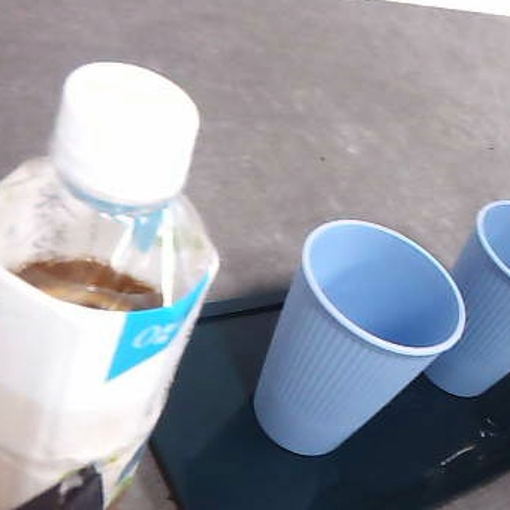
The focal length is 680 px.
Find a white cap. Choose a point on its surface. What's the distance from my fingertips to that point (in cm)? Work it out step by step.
Where the fingertips would meet: pixel (330, 482), depth ≈ 12.3 cm
White cap: pixel (126, 123), depth ≈ 14.9 cm
Ahead = object depth - fingertip depth = 14.9 - 12.3 = 2.6 cm
Right of the fingertips ≈ -4.4 cm
Down from the fingertips ≈ -7.3 cm
Distance = √(ahead² + right² + down²) = √(2.6² + (-4.4)² + (-7.3)²) = 8.9 cm
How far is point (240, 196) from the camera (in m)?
0.500
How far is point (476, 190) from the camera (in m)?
0.642
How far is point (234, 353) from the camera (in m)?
0.396
